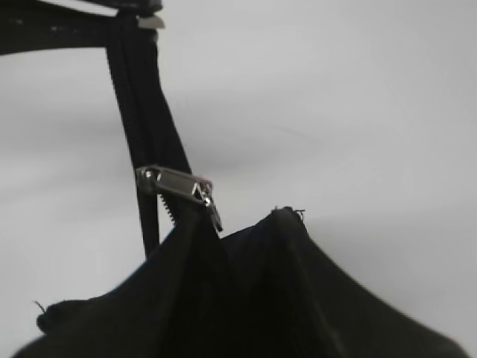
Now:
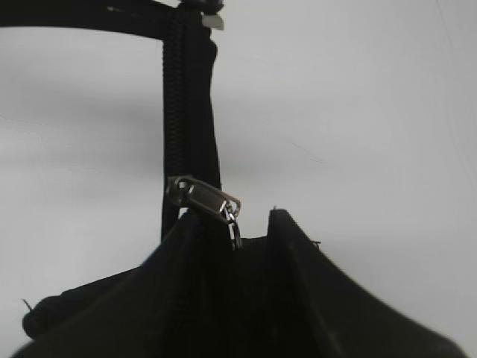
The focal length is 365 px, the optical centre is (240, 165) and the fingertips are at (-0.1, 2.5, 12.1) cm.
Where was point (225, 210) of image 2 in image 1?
[200, 193]
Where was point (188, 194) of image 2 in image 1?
[156, 181]
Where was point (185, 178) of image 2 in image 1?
[151, 167]
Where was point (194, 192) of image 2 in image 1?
[163, 178]
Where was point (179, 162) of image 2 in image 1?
[144, 154]
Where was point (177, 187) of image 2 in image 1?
[145, 177]
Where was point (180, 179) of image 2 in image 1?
[146, 169]
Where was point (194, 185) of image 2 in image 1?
[162, 172]
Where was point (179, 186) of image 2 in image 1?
[146, 175]
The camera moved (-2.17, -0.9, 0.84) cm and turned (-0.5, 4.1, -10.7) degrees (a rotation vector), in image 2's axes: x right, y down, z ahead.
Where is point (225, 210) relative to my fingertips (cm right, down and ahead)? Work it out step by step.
In image 1: (200, 193)
Lens distortion: small
With the camera's turn undone = (200, 193) rotated by (0.5, -4.1, 10.7) degrees = (169, 180)
Disparity in x = 169 - 225 = -56 px
Pixels from centre = 169 - 240 = -71 px
Depth = (focal length * move right - pixels from centre * move ahead) / disparity = (365 * (-2.17) - (-71) * 0.84) / (-56) = (-792.05 - (-59.64)) / (-56) = -732.41 / (-56) = 13.1 cm
Right of the camera = (x - centre x) * depth / focal length = (225 - 240) * 13.1 / 365 = -0.5 cm
Down from the camera = (y - centre y) * depth / focal length = (210 - 165) * 13.1 / 365 = 1.6 cm
From the fingertips = (right, down, depth) - fingertips = (-0.5, 1.6, 13.1) - (-0.1, 2.5, 12.1) = (-0.4, -0.9, 1.0) cm
Would the fingertips close on that exact spot? maybe
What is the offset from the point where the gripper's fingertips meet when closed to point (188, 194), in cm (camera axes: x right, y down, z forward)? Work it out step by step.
In image 1: (156, 181)
Lens distortion: small
With the camera's turn undone = (156, 181) rotated by (0.5, -4.1, 10.7) degrees = (127, 159)
Disparity in x = 127 - 188 = -61 px
Pixels from centre = 127 - 240 = -113 px
Depth = (focal length * move right - pixels from centre * move ahead) / disparity = (365 * (-2.17) - (-113) * 0.84) / (-61) = (-792.05 - (-94.92)) / (-61) = -697.13 / (-61) = 11.4 cm
Right of the camera = (x - centre x) * depth / focal length = (188 - 240) * 11.4 / 365 = -1.6 cm
Down from the camera = (y - centre y) * depth / focal length = (194 - 165) * 11.4 / 365 = 0.9 cm
From the fingertips = (right, down, depth) - fingertips = (-1.6, 0.9, 11.4) - (-0.1, 2.5, 12.1) = (-1.5, -1.6, -0.7) cm
Would the fingertips close on that exact spot? maybe
